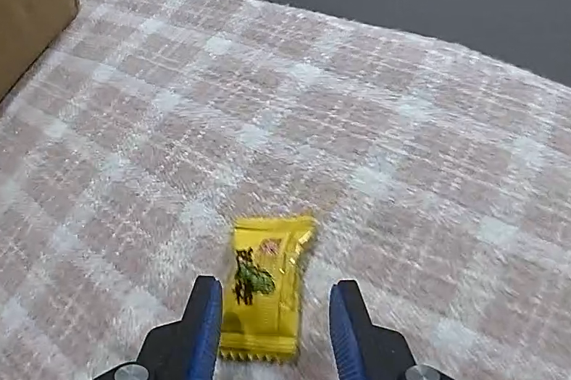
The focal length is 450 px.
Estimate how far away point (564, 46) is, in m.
0.526
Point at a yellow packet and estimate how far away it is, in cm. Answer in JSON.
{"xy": [261, 301], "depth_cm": 13.1}
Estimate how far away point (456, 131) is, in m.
0.157
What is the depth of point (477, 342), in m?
0.119
